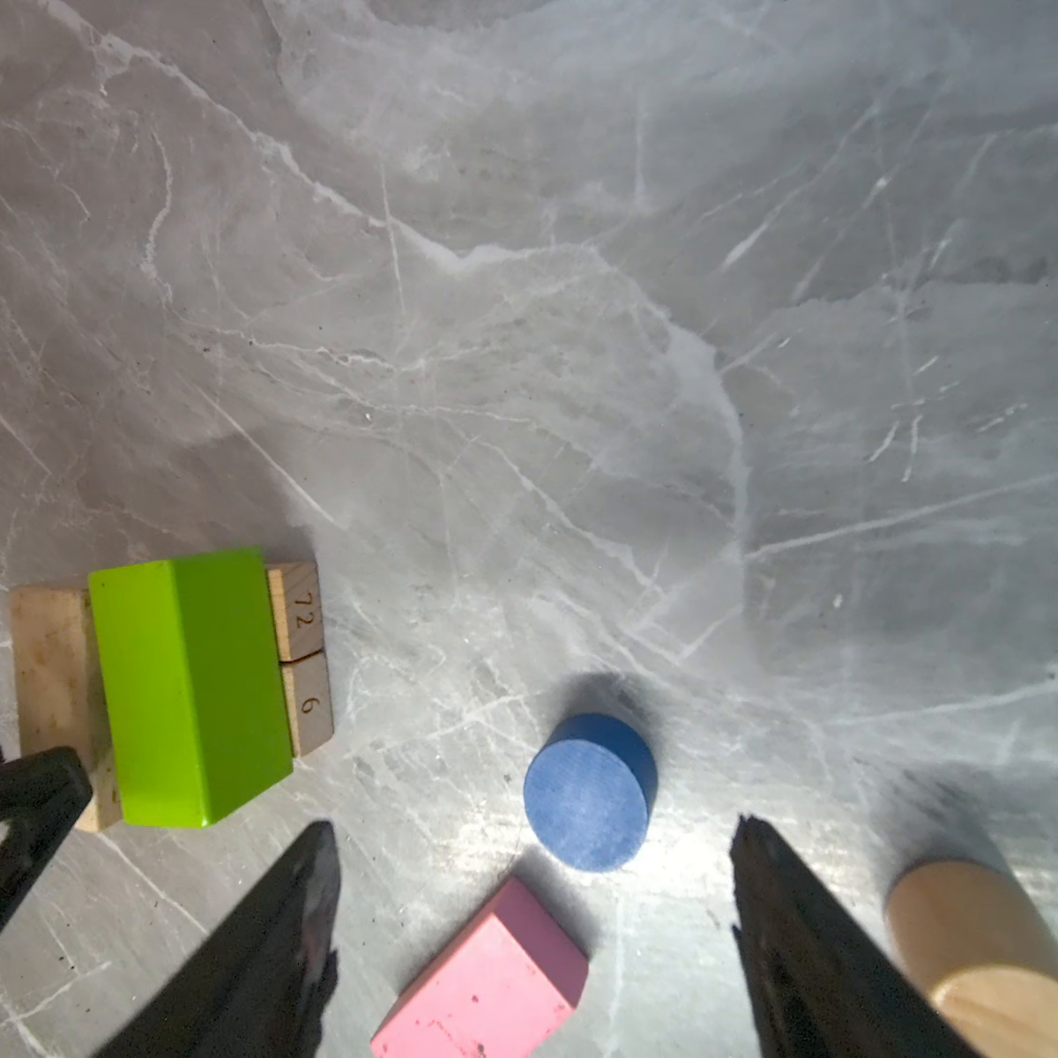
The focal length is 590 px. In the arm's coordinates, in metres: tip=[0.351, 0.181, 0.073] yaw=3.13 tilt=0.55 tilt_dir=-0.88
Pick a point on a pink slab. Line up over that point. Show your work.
Pink slab: pixel (500, 986)
Where the gripper would land: (606, 731)
Offset right in the picture: about -0.026 m
Offset up in the picture: about -0.063 m
Picture right, in the arm's axes = (cos(yaw), sin(yaw)) = (cos(3.13), sin(3.13)) = (-1.000, 0.012)
Picture up, in the arm's axes = (-sin(yaw), cos(yaw)) = (-0.012, -1.000)
Move = offset right * picture right + offset up * picture up = -0.026 * (-1.000, 0.012) + (-0.063) * (-0.012, -1.000) = (0.027, 0.063) m
Target = tip + move = (0.351, 0.181) + (0.027, 0.063) = (0.378, 0.244) m
Distance to move = sqrt(0.027^2 + 0.063^2) = 0.069 m
Lined up to begin with (within 0.02 m)? 0.069 >= 0.02, so no
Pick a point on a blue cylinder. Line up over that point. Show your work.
Blue cylinder: pixel (588, 791)
Where the gripper would land: (606, 731)
Offset right in the picture: about -0.003 m
Offset up in the picture: about -0.012 m
Picture right, in the arm's axes = (cos(yaw), sin(yaw)) = (cos(3.13), sin(3.13)) = (-1.000, 0.012)
Picture up, in the arm's axes = (-sin(yaw), cos(yaw)) = (-0.012, -1.000)
Move = offset right * picture right + offset up * picture up = -0.003 * (-1.000, 0.012) + (-0.012) * (-0.012, -1.000) = (0.003, 0.012) m
Target = tip + move = (0.351, 0.181) + (0.003, 0.012) = (0.354, 0.193) m
Distance to move = sqrt(0.003^2 + 0.012^2) = 0.012 m
Lined up to begin with (within 0.02 m)? 0.012 < 0.02, so yes
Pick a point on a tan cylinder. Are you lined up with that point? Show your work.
Tan cylinder: pixel (982, 957)
Where the gripper would land: (606, 731)
Offset right in the picture: about 0.070 m
Offset up in the picture: about -0.021 m
Picture right, in the arm's axes = (cos(yaw), sin(yaw)) = (cos(3.13), sin(3.13)) = (-1.000, 0.012)
Picture up, in the arm's axes = (-sin(yaw), cos(yaw)) = (-0.012, -1.000)
Move = offset right * picture right + offset up * picture up = 0.070 * (-1.000, 0.012) + (-0.021) * (-0.012, -1.000) = (-0.070, 0.022) m
Target = tip + move = (0.351, 0.181) + (-0.070, 0.022) = (0.281, 0.203) m
Distance to move = sqrt((-0.070)^2 + 0.022^2) = 0.073 m
Lined up (within 0.02 m)? 0.073 >= 0.02, so no
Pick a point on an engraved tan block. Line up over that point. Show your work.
Engraved tan block: pixel (294, 582)
Where the gripper would land: (606, 731)
Offset right in the picture: about -0.091 m
Offset up in the picture: about 0.028 m
Picture right, in the arm's axes = (cos(yaw), sin(yaw)) = (cos(3.13), sin(3.13)) = (-1.000, 0.012)
Picture up, in the arm's axes = (-sin(yaw), cos(yaw)) = (-0.012, -1.000)
Move = offset right * picture right + offset up * picture up = -0.091 * (-1.000, 0.012) + 0.028 * (-0.012, -1.000) = (0.091, -0.029) m
Target = tip + move = (0.351, 0.181) + (0.091, -0.029) = (0.442, 0.152) m
Distance to move = sqrt(0.091^2 + (-0.029)^2) = 0.096 m
Lined up to begin with (within 0.02 m)? 0.096 >= 0.02, so no
